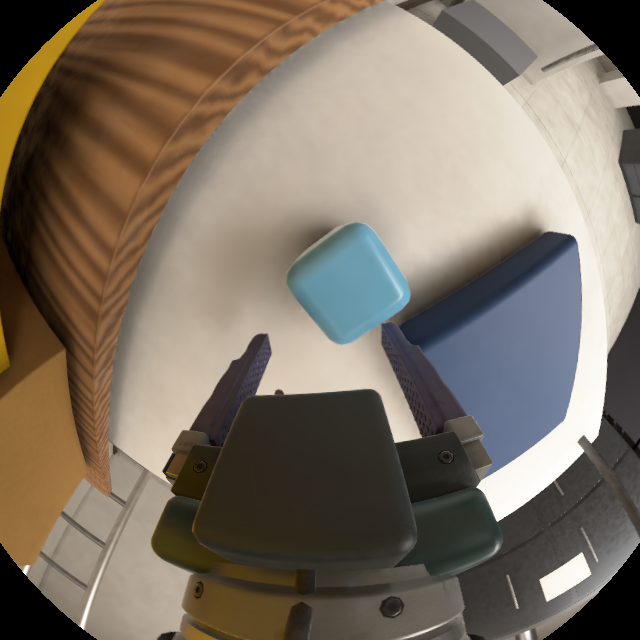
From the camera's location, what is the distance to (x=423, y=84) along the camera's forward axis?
119 mm

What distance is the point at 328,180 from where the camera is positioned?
6.36 inches

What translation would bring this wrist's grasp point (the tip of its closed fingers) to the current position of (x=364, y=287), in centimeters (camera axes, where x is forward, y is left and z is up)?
(-6.6, -1.6, 2.8)

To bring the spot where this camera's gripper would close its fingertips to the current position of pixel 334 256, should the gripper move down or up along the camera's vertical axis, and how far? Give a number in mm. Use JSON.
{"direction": "up", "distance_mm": 41}

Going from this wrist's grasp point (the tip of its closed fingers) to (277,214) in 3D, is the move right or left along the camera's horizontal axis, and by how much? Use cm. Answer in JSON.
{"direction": "left", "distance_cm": 3.8}

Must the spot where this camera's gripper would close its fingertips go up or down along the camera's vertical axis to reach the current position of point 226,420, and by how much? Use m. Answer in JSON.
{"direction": "down", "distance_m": 0.028}

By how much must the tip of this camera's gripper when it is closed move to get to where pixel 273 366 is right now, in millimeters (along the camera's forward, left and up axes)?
(56, 49, -32)

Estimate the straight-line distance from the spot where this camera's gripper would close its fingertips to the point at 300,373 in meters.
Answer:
0.073

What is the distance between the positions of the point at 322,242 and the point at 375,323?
4.5cm

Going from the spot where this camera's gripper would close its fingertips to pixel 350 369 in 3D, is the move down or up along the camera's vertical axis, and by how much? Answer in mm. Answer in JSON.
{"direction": "down", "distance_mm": 34}

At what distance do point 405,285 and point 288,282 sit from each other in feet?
0.179

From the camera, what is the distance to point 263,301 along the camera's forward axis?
0.199 metres

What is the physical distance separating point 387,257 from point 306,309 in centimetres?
4.4

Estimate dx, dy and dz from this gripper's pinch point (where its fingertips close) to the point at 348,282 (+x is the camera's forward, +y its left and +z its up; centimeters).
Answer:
(-6.7, -0.9, 3.0)

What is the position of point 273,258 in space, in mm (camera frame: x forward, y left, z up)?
(185, 38, 50)

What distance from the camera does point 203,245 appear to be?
0.593 feet

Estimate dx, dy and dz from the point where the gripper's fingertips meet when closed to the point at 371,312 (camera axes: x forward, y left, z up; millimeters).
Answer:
(-62, -20, 17)

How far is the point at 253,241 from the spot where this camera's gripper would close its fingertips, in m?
0.098

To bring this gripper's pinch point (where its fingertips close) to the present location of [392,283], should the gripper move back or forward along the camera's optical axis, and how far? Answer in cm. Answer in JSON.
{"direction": "back", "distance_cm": 6.7}

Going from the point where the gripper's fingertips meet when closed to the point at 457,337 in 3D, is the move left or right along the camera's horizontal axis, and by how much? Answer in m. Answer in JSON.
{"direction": "right", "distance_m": 0.099}
